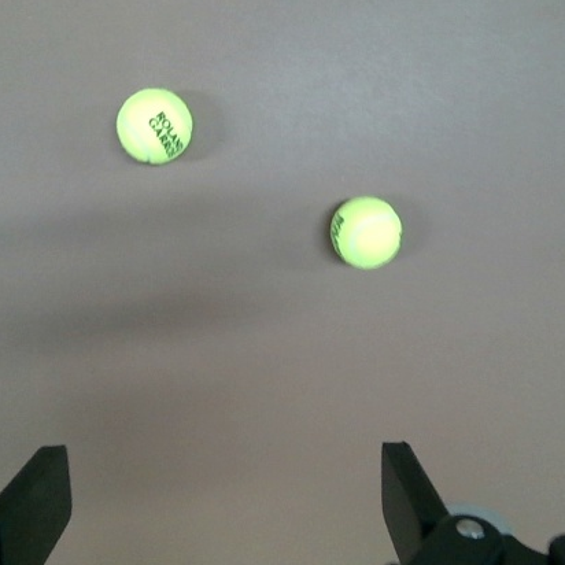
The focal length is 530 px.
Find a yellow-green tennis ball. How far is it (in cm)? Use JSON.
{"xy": [155, 124], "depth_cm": 47.2}
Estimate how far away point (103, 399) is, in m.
0.597
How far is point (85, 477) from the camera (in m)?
0.620
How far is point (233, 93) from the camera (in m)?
0.522
